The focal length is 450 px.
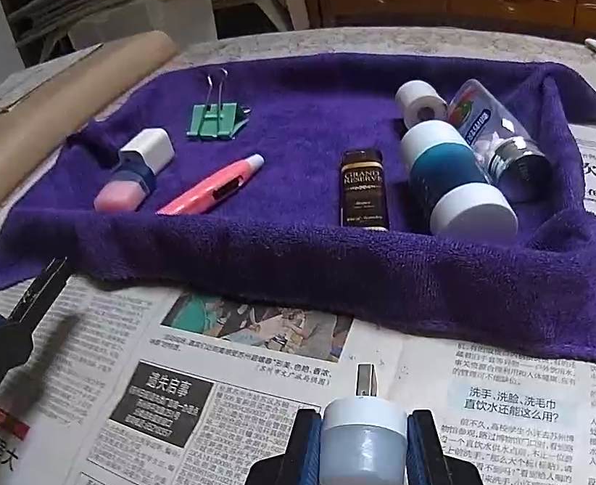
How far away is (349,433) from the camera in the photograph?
0.10m

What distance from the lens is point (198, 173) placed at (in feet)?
0.95

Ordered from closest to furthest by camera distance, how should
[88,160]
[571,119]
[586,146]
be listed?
[586,146], [571,119], [88,160]

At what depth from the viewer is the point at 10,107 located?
18.82 inches

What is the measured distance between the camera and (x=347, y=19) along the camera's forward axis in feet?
6.46

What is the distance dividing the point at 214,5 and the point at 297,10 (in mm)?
438

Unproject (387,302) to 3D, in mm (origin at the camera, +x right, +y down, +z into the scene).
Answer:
(34, 23, 169)

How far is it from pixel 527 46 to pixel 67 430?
1.731 feet

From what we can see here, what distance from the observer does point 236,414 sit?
0.16m

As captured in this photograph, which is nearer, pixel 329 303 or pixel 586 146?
pixel 329 303

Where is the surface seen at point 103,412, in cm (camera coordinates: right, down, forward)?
(-8.7, 6.9, 17.2)

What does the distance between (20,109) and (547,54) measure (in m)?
0.59

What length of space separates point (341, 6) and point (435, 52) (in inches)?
70.14

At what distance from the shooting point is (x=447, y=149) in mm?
196

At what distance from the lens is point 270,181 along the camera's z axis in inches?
10.41

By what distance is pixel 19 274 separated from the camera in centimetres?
26.2

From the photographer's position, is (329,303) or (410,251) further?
(329,303)

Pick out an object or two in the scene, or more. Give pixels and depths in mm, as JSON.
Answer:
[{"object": "white roll", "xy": [420, 102], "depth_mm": 262}, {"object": "green binder clip", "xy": [214, 117], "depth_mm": 325}, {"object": "pink pen", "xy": [214, 186], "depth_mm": 252}, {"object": "brown box", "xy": [364, 189], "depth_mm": 225}, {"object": "blue-and-white bottle", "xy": [457, 178], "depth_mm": 180}, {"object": "small white USB light", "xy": [362, 447], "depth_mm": 98}]
